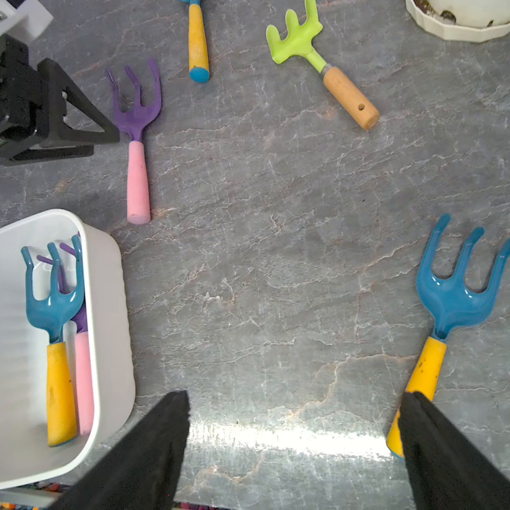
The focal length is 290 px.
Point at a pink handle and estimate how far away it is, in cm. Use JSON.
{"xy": [137, 168], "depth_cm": 36.1}
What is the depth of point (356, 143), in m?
0.333
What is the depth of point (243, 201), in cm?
34.5
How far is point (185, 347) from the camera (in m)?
0.324
